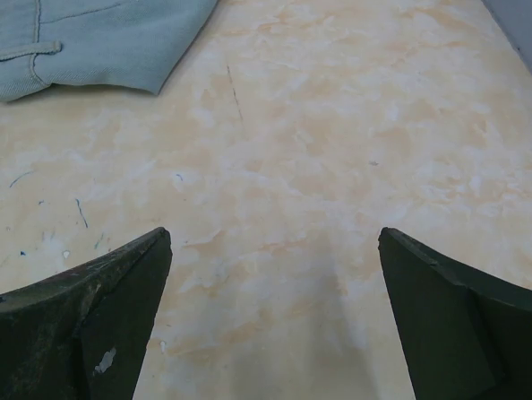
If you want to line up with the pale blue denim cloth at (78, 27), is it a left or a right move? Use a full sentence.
Relative to the end effector, the pale blue denim cloth at (78, 27) falls on the left.
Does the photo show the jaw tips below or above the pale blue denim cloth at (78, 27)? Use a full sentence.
The jaw tips appear below the pale blue denim cloth at (78, 27) in the photo.
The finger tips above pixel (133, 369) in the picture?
Yes.
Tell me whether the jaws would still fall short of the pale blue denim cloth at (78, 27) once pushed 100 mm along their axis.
Yes
